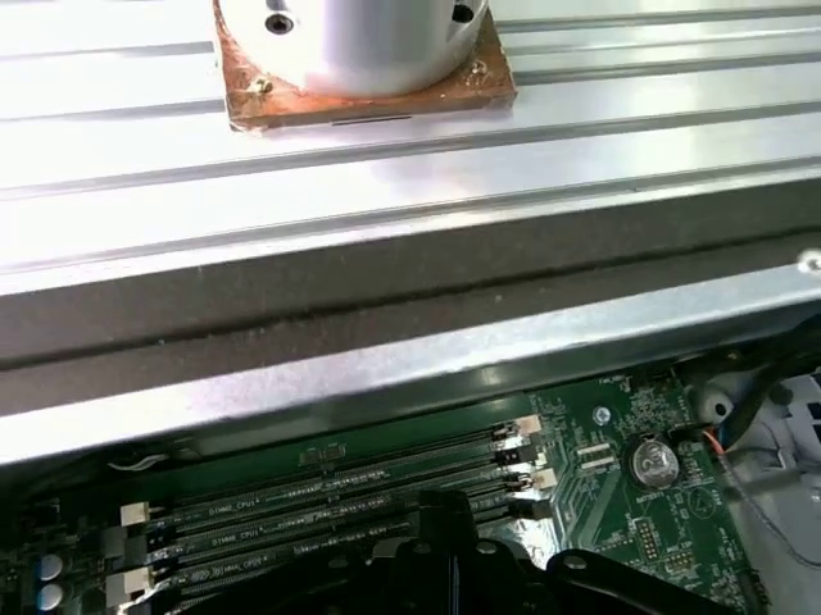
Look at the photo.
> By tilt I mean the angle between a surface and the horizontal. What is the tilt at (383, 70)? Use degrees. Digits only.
81
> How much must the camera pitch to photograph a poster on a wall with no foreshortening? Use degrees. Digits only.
71
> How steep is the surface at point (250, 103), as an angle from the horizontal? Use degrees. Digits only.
0
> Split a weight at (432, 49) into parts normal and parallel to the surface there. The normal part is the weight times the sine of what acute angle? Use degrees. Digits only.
13
